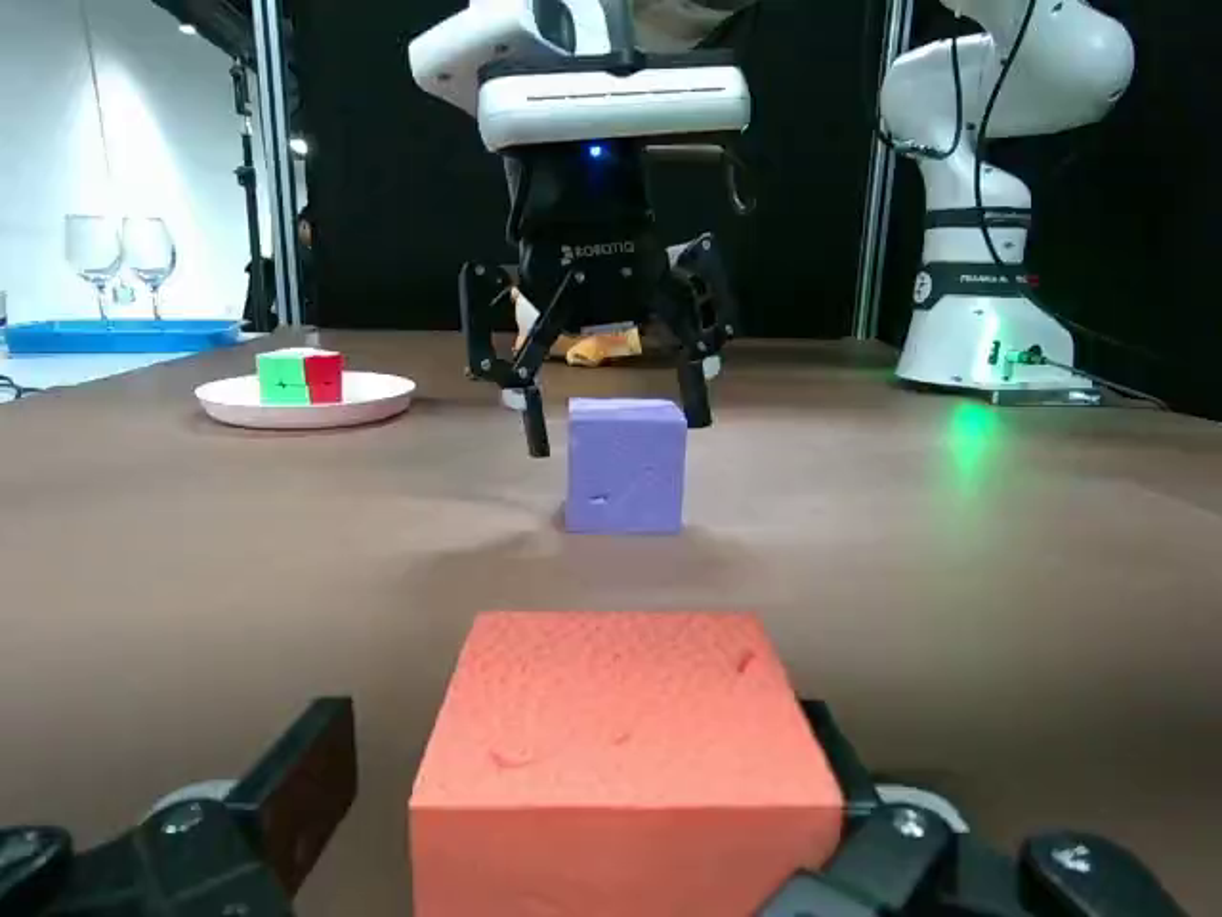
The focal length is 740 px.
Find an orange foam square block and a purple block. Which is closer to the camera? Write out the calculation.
Orange foam square block: at (625, 765), depth ≈ 11.1 cm
Purple block: at (625, 440), depth ≈ 37.1 cm
Comparison: 11.1 < 37.1
Closer to the camera: orange foam square block
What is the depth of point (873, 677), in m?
0.26
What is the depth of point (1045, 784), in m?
0.20
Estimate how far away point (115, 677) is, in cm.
24.2
